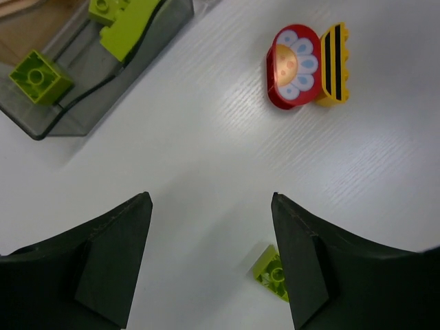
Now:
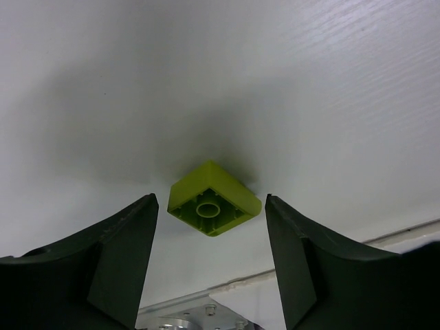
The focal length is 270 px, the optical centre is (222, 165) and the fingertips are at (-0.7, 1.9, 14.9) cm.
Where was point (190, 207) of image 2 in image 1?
[269, 276]
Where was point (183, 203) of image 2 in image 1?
[263, 270]
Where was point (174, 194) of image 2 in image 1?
[258, 265]
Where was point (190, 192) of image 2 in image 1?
[267, 261]
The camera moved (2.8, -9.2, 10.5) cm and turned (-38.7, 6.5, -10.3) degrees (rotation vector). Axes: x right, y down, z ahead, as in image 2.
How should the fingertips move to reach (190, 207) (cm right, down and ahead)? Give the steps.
In image 1: (269, 276)
Lens distortion: small
Corrected for the turn = (269, 276) rotated by (38.7, -6.5, 10.3) degrees = (233, 90)
Parallax in y = 90 - 207 = -117 px
Pixels from centre = 90 - 165 = -75 px
Depth = (focal length * move down - pixels from centre * move ahead) / parallax = (270 * (-9.2) - (-75) * 10.5) / (-117) = (-2484 - (-787.5)) / (-117) = -1696.5 / (-117) = 14.5 cm
Right of the camera = (x - centre x) * depth / focal length = (190 - 222) * 14.5 / 270 = -1.7 cm
Down from the camera = (y - centre y) * depth / focal length = (207 - 165) * 14.5 / 270 = 2.3 cm
Offset = (right, down, depth) - fingertips = (-1.7, 2.3, 14.5) - (-0.7, 1.9, 14.9) = (-1.0, 0.4, -0.4) cm
Between the fingers? yes
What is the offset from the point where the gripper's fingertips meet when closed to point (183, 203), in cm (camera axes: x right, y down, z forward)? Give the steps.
In image 1: (263, 270)
Lens distortion: small
Corrected for the turn = (263, 270) rotated by (38.7, -6.5, 10.3) degrees = (228, 84)
Parallax in y = 84 - 203 = -119 px
Pixels from centre = 84 - 165 = -81 px
Depth = (focal length * move down - pixels from centre * move ahead) / parallax = (270 * (-9.2) - (-81) * 10.5) / (-119) = (-2484 - (-850.5)) / (-119) = -1633.5 / (-119) = 13.7 cm
Right of the camera = (x - centre x) * depth / focal length = (183 - 222) * 13.7 / 270 = -2.0 cm
Down from the camera = (y - centre y) * depth / focal length = (203 - 165) * 13.7 / 270 = 1.9 cm
Offset = (right, down, depth) - fingertips = (-2.0, 1.9, 13.7) - (-0.7, 1.9, 14.9) = (-1.3, 0.0, -1.2) cm
Between the fingers? yes
